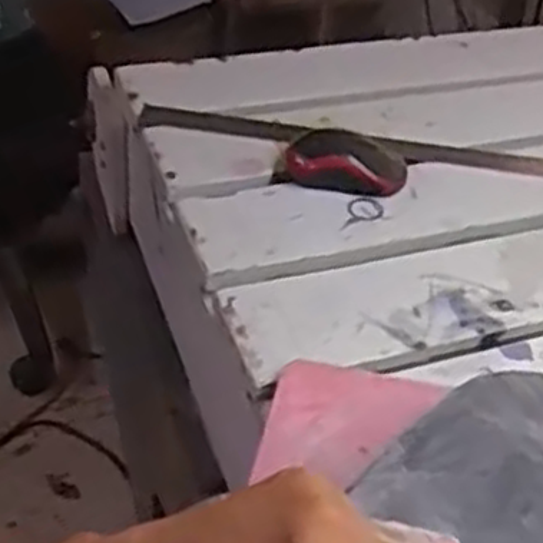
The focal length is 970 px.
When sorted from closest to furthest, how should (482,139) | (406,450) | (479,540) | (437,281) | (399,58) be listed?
(479,540) → (406,450) → (437,281) → (482,139) → (399,58)

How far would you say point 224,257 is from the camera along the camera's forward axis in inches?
26.68

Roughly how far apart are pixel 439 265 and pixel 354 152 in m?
0.123

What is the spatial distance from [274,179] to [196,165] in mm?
61

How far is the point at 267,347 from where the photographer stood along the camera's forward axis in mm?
615

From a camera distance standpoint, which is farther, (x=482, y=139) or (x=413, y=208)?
(x=482, y=139)

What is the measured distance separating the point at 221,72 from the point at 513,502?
570 millimetres

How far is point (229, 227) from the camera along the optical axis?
27.61 inches

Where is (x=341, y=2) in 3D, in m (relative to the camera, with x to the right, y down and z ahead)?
(0.124, -0.480, 1.680)

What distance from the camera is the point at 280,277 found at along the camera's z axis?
66.9 centimetres

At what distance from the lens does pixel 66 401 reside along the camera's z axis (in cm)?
163.2

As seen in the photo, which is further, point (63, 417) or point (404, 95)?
point (63, 417)

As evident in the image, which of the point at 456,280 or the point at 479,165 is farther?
the point at 479,165

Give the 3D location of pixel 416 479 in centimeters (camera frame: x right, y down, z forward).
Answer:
(6.2, 8.8, 42.1)

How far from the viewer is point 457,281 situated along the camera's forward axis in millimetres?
671

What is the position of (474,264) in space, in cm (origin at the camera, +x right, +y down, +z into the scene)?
(14.5, -0.5, 68.6)

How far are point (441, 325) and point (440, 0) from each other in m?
1.173

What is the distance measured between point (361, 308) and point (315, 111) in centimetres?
22.8

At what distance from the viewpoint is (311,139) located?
29.47 inches

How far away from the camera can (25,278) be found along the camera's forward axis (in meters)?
1.714

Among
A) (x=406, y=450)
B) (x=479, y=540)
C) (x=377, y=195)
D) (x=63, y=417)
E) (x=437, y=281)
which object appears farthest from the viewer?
(x=63, y=417)

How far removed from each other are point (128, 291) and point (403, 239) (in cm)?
99.3

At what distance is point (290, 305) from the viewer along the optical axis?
0.644 metres
